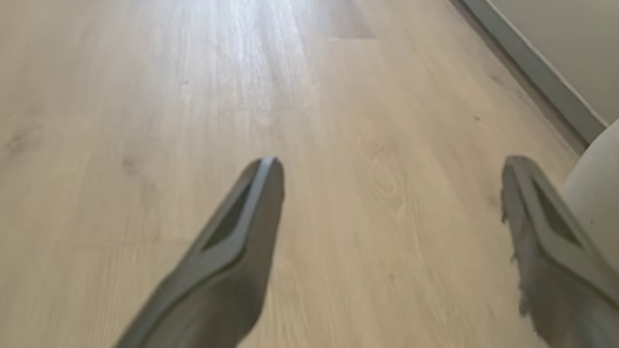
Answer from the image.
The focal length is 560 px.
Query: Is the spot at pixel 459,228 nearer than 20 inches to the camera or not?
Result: No.
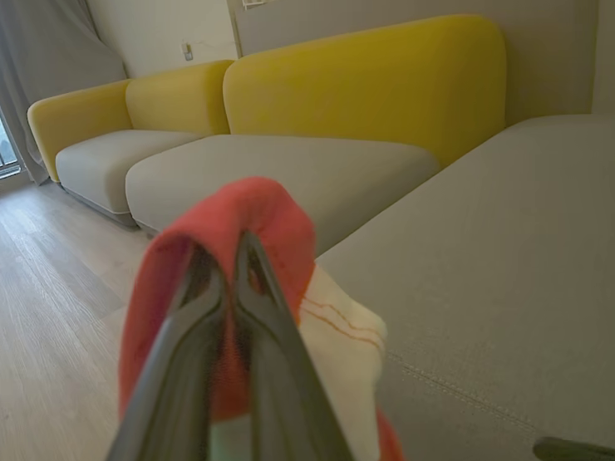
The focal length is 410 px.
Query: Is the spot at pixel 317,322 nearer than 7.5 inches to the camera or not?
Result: Yes.
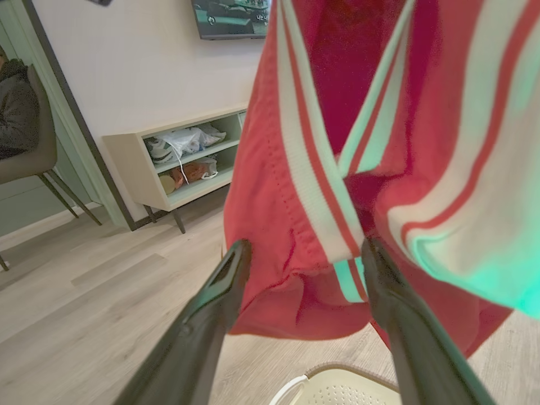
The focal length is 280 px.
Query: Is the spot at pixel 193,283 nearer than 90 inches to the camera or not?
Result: Yes.
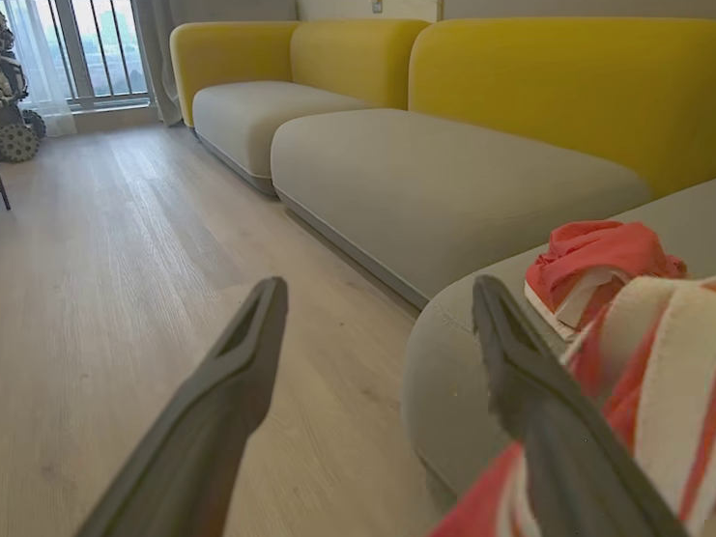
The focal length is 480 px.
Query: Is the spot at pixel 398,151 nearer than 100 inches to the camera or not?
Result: Yes.
